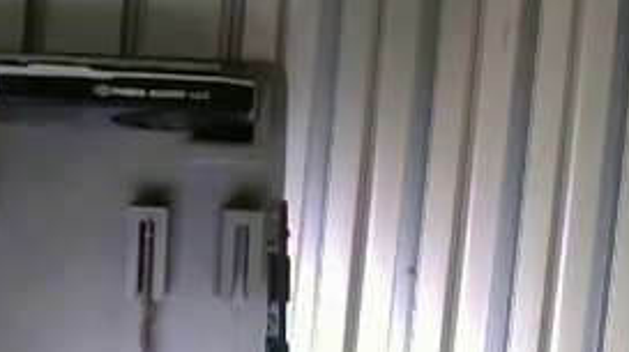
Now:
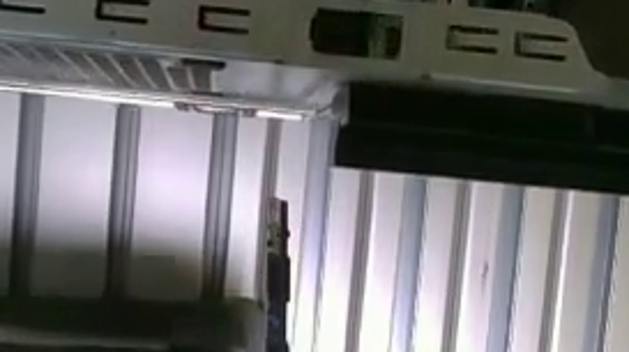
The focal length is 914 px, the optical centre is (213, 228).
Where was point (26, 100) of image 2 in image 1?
out of view
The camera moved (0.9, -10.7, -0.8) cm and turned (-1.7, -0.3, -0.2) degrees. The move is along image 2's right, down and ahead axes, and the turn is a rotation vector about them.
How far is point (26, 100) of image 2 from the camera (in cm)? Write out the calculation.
In image 1: out of view, so can't triangulate
Estimated depth ≈ 36.2 cm
